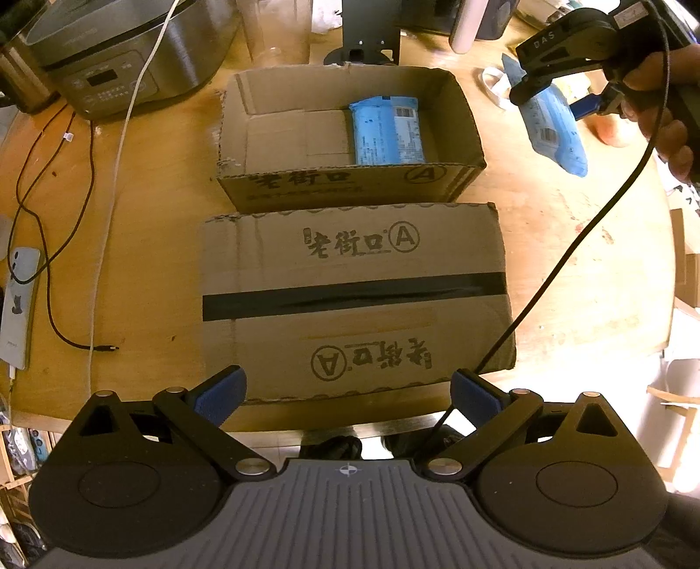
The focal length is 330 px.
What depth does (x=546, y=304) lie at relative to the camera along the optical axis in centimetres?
33.1

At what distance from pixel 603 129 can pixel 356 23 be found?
0.434m

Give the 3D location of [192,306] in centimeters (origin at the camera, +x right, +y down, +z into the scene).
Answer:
(-15.3, 1.3, 29.6)

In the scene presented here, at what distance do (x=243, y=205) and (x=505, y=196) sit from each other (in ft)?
0.973

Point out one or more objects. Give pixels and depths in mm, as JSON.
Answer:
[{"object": "taped closed box", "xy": [350, 288], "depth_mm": 223}]

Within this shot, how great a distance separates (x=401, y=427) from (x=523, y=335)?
0.168 metres

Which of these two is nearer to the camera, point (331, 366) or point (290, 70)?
point (331, 366)

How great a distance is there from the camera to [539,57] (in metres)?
0.154

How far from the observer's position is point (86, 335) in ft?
0.915

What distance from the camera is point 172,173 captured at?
315 millimetres

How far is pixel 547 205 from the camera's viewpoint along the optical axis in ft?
1.156

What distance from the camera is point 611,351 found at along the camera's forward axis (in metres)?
0.333

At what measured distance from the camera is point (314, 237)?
226 mm

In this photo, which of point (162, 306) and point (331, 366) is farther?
point (162, 306)

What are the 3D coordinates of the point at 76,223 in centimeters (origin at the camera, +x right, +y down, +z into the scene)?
(-32.2, -8.3, 28.1)

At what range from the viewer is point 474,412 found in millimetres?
109

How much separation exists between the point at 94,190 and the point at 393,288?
38.3 centimetres

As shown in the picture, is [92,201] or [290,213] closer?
[290,213]
